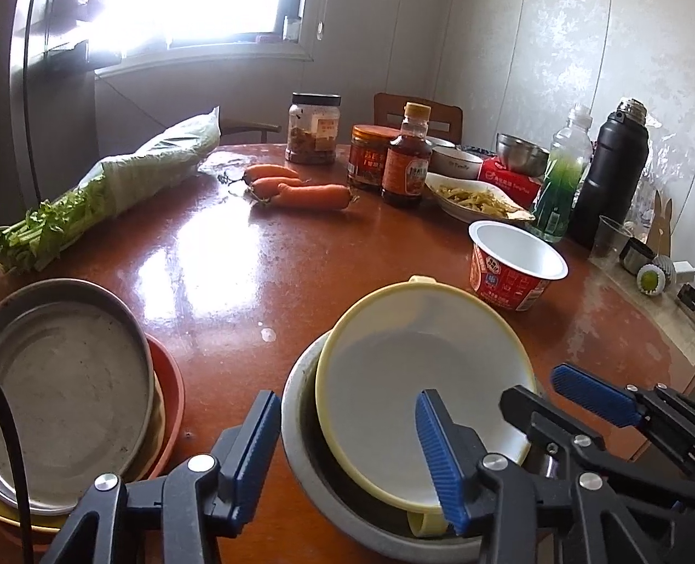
Order the orange plate near x=171, y=394 and the green bottle near x=563, y=186 by distance to the camera: which is closest?
Answer:
The orange plate, it seems.
Point x=452, y=474 — depth?
Answer:
Around 70 mm.
whether point x=455, y=362 is farther from the viewer than the sauce bottle near x=407, y=158
Answer:
No.
